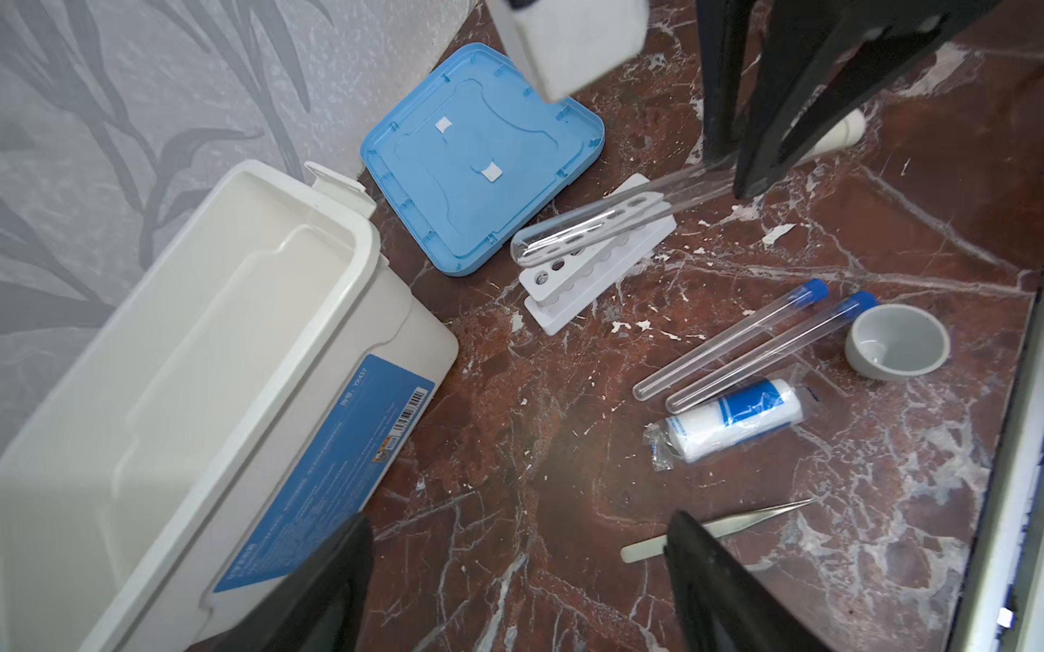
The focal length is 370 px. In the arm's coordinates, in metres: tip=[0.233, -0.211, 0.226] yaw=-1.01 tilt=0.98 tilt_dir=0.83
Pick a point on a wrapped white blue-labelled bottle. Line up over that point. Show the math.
Wrapped white blue-labelled bottle: pixel (733, 418)
Where the gripper would land: (625, 522)
Error right in the picture ~ 0.084 m
Error up in the picture ~ 0.059 m
Picture right, in the arm's axes = (cos(yaw), sin(yaw)) = (cos(-1.01), sin(-1.01)) = (0.532, -0.847)
Picture up, in the arm's axes = (-sin(yaw), cos(yaw)) = (0.847, 0.532)
Move = error right * picture right + error up * picture up = 0.084 * (0.532, -0.847) + 0.059 * (0.847, 0.532) = (0.095, -0.040) m
Target = tip + move = (0.233, -0.211) + (0.095, -0.040) = (0.328, -0.251) m
Distance to move = sqrt(0.095**2 + (-0.040)**2) = 0.103 m
Lined up before the move (within 0.02 m)? 0.103 >= 0.02, so no
